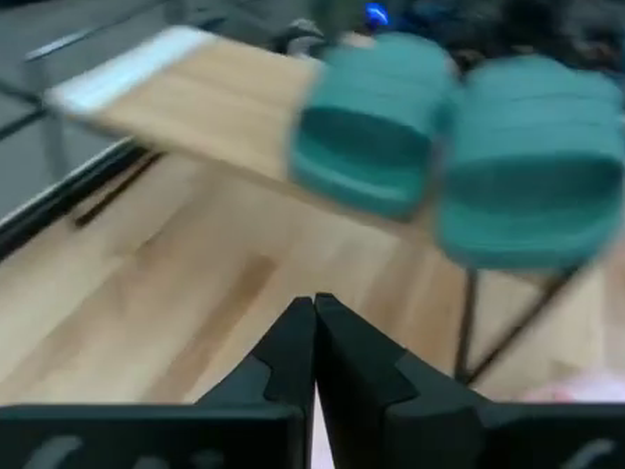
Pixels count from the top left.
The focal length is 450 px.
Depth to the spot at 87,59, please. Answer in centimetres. 234.9
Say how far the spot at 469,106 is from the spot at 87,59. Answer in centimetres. 258.9
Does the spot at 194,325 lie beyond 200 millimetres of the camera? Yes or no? yes
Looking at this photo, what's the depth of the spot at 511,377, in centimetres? 41.4
